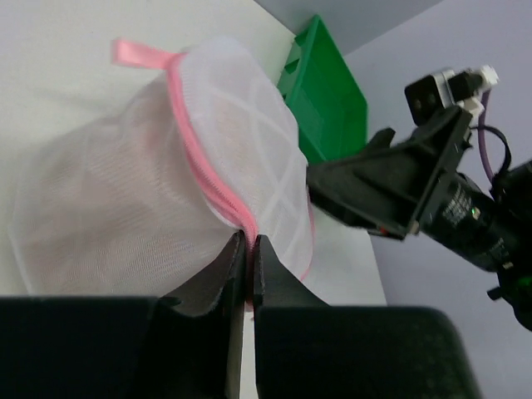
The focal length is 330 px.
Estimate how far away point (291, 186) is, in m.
0.203
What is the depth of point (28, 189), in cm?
21.3
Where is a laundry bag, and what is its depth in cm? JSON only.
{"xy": [131, 201], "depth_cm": 16.6}
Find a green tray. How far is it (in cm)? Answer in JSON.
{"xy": [318, 87], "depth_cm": 73.6}
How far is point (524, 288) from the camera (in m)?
0.257
